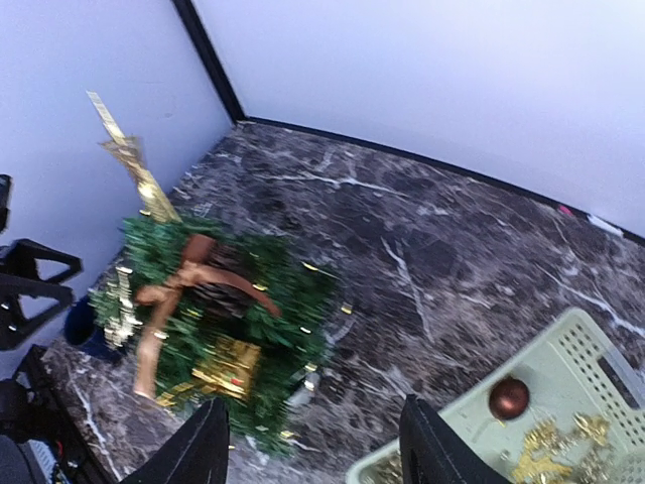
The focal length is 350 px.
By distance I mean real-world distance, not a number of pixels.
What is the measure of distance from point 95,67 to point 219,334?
23.55 inches

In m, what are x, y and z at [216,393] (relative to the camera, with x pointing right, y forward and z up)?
(-0.061, 0.197, -0.094)

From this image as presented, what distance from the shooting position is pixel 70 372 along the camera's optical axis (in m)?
0.490

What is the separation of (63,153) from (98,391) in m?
0.427

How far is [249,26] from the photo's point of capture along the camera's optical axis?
56.4cm

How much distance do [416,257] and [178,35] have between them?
0.647 meters

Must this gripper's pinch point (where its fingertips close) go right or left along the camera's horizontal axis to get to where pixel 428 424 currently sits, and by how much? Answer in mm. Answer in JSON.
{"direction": "right", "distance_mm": 29}

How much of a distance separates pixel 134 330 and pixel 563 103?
1.735 feet

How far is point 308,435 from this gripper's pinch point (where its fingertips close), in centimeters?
32.4

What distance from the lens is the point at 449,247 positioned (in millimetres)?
459

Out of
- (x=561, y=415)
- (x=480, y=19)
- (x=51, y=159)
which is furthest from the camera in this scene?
(x=51, y=159)

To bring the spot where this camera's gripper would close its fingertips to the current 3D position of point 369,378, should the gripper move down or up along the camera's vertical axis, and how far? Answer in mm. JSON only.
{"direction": "down", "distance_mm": 110}

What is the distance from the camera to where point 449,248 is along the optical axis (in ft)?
1.502

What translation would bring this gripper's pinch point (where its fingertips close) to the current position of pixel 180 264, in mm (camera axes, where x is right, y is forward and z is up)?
(-77, 97, 39)

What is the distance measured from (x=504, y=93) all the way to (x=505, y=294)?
0.276 meters

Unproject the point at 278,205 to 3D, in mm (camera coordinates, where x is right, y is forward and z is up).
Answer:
(-59, 583, 64)

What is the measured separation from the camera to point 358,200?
21.57 inches

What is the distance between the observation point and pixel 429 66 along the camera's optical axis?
17.39 inches

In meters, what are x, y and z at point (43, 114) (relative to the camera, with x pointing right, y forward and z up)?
(-0.474, 0.450, 0.226)

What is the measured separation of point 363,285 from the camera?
0.461m

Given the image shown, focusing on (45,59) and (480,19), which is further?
(45,59)

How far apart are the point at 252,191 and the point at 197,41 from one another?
1.216 feet

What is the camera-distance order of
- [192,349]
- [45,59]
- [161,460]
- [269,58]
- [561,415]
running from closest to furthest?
[161,460] < [192,349] < [561,415] < [45,59] < [269,58]

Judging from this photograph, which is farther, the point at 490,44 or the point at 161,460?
the point at 490,44

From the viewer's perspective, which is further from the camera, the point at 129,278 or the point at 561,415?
the point at 561,415

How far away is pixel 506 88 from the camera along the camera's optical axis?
15.44 inches

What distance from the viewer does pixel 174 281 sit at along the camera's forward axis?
187 mm
